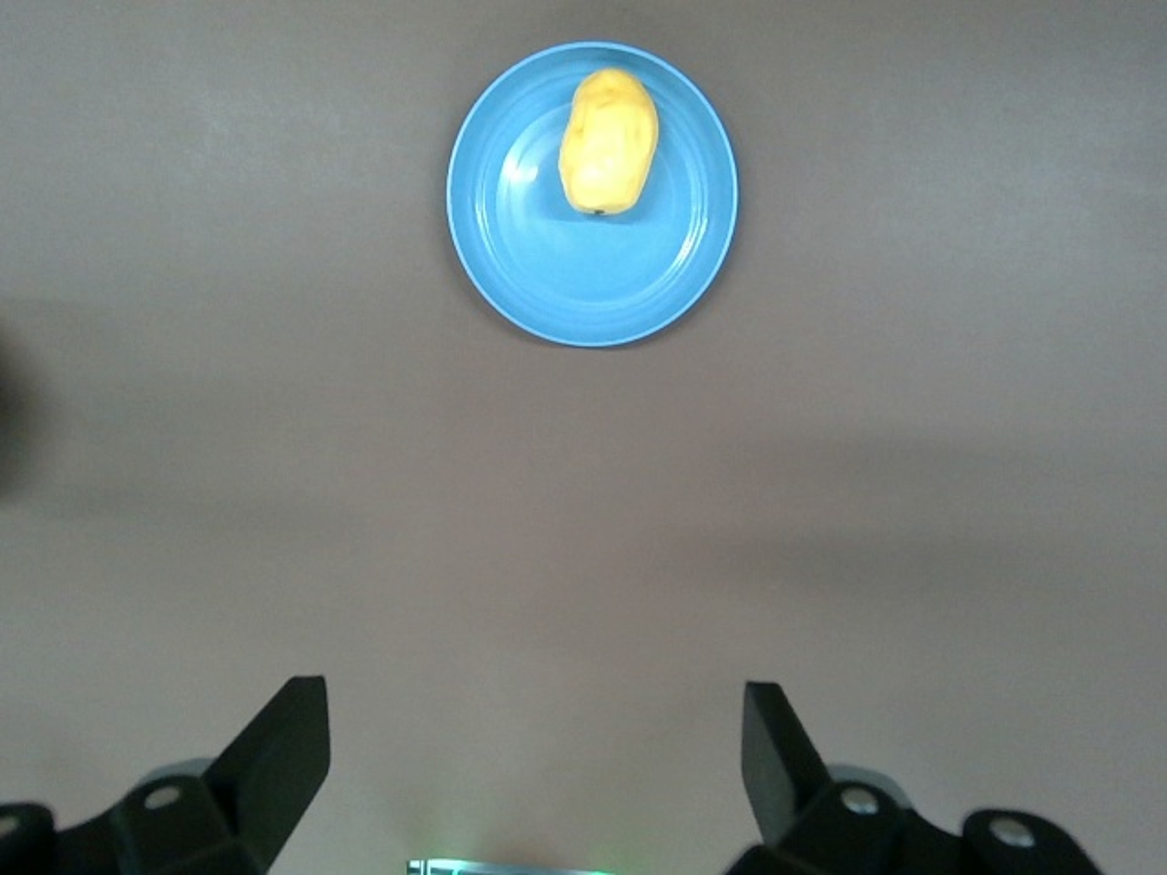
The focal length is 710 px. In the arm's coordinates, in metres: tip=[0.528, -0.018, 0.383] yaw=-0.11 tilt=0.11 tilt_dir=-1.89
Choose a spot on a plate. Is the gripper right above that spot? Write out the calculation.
Plate: pixel (577, 277)
Where the gripper would land: (580, 406)
Error right in the image: about 0.000 m
Error up in the image: about 0.096 m
Image right, in the arm's axes = (cos(yaw), sin(yaw)) = (cos(-0.11), sin(-0.11)) = (0.994, -0.110)
Image up, in the arm's axes = (-sin(yaw), cos(yaw)) = (0.110, 0.994)
Move = error right * image right + error up * image up = 0.000 * (0.994, -0.110) + 0.096 * (0.110, 0.994) = (0.011, 0.095) m
Target = tip + move = (0.528, -0.018) + (0.011, 0.095) = (0.539, 0.077) m
Length of the move = sqrt(0.011^2 + 0.095^2) = 0.096 m
Lined up (within 0.02 m)? 0.096 >= 0.02, so no
